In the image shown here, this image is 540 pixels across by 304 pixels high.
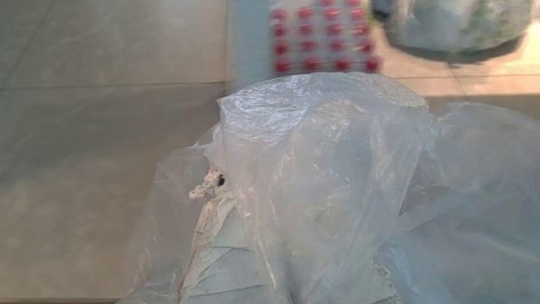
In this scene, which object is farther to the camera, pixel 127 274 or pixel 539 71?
pixel 539 71

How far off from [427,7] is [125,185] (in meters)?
0.929

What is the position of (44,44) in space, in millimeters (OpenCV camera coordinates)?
(-698, -332, 1336)

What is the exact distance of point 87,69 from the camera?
125.1 cm

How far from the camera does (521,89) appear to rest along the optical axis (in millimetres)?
1228

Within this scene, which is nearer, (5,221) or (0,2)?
(5,221)

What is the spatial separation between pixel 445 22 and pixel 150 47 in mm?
829

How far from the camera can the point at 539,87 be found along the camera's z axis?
1240mm

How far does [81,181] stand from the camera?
0.964 meters

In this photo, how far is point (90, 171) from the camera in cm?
98.4

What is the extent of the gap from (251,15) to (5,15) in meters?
1.413

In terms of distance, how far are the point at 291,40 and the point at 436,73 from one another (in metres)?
0.491

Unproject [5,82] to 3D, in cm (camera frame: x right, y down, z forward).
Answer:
(-74.5, -19.6, 120.5)

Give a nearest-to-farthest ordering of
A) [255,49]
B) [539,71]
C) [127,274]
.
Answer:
1. [255,49]
2. [127,274]
3. [539,71]

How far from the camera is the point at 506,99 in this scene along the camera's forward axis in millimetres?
1192

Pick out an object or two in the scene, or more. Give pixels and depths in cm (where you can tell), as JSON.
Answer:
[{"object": "red-and-white pack", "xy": [323, 26], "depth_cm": 103.9}, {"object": "trash bag", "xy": [376, 197]}]

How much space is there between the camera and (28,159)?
100.8cm

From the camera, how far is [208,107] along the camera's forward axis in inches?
44.56
